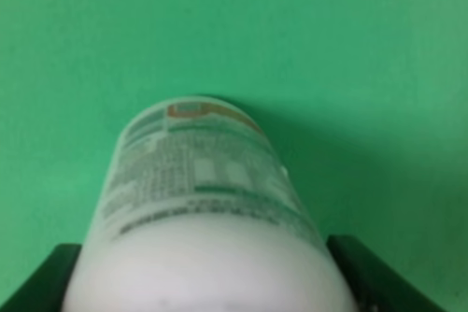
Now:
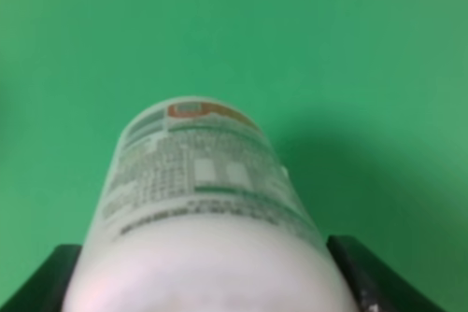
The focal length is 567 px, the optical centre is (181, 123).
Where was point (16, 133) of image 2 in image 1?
out of view
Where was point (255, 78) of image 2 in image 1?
out of view
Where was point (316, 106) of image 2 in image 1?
[375, 25]
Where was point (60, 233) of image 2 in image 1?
[5, 203]
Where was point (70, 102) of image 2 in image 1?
[7, 18]
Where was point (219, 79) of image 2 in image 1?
out of view
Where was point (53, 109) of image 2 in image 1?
out of view
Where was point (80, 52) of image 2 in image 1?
out of view
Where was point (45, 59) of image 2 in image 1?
out of view
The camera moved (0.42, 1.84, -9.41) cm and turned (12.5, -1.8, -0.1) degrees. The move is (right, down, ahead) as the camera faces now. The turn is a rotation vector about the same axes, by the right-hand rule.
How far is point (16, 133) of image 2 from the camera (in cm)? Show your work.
In image 1: out of view, so can't triangulate
Estimated depth ≈ 29.6 cm
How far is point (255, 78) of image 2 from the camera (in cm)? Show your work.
In image 1: out of view, so can't triangulate
Estimated depth ≈ 29.2 cm
